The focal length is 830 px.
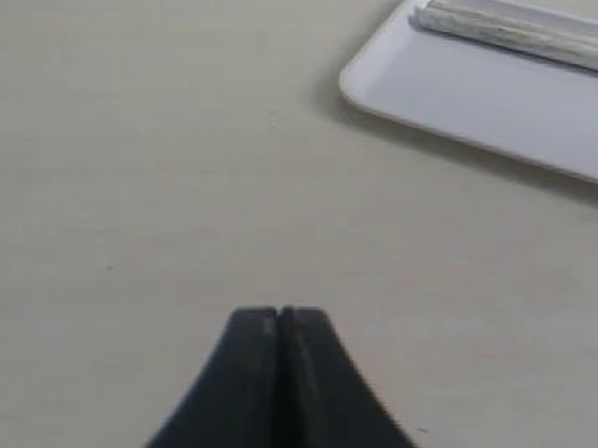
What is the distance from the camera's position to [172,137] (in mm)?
452

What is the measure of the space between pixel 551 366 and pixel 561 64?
0.268 meters

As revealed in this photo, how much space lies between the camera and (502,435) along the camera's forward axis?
1.065ft

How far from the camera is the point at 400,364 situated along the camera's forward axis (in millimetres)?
345

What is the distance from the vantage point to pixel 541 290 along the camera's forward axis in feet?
1.264

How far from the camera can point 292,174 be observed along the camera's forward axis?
0.436 meters

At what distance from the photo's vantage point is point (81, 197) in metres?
0.407

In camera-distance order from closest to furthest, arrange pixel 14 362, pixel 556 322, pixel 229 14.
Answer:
pixel 14 362
pixel 556 322
pixel 229 14

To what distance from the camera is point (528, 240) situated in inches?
16.18

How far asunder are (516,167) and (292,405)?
0.385 m

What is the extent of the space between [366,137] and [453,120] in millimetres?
59

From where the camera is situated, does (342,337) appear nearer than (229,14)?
Yes

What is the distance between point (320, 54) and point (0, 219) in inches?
9.40

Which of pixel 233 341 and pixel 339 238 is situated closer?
pixel 233 341

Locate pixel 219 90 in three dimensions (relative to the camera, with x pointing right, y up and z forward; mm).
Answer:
(-48, 81, 494)

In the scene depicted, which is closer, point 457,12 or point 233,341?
point 233,341

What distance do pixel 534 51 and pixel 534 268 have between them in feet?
0.713

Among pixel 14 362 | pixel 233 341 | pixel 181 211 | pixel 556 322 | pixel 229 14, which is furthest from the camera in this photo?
pixel 229 14

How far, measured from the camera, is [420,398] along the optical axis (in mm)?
334

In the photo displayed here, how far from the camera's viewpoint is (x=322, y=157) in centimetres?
44.9

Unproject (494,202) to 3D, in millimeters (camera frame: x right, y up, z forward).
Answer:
(101, 11, 432)

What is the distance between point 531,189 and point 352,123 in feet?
0.345

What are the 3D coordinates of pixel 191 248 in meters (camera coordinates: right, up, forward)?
(-0.050, -0.011, 0.387)
